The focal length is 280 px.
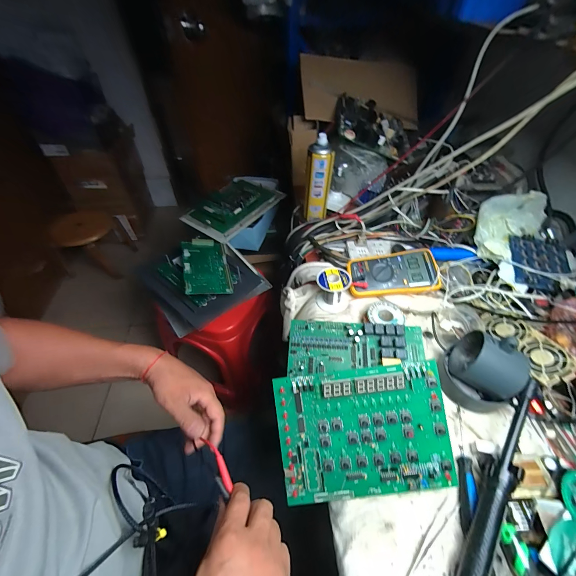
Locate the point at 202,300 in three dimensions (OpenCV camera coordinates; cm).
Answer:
(-22.2, 3.2, 74.2)

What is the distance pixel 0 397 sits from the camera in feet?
0.762

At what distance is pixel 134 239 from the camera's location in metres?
1.573

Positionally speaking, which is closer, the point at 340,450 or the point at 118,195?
the point at 340,450

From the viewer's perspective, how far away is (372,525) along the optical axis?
13.78 inches

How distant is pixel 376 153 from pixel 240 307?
559 millimetres

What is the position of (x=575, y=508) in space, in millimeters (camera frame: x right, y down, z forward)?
(325, 249, 321)

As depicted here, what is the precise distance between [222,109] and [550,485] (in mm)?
1656

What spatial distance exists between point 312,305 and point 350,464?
29.0 centimetres

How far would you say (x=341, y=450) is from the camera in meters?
0.371

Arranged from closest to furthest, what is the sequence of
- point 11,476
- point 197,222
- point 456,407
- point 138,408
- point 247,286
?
point 11,476 → point 456,407 → point 247,286 → point 197,222 → point 138,408

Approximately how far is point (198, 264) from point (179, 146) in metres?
1.206

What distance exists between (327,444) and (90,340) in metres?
0.349

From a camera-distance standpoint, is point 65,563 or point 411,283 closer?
point 65,563

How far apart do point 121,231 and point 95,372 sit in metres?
1.394

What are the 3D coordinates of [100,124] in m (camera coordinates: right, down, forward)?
(-0.804, -0.700, 1.217)

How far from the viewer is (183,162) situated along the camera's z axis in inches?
67.79

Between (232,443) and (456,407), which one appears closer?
(456,407)

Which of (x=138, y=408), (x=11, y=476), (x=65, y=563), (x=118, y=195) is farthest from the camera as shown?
(x=118, y=195)

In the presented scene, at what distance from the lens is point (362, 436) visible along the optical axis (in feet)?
1.216

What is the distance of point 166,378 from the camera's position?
396 mm

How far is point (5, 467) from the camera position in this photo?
22.0 cm

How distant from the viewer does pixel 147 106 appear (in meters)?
1.446
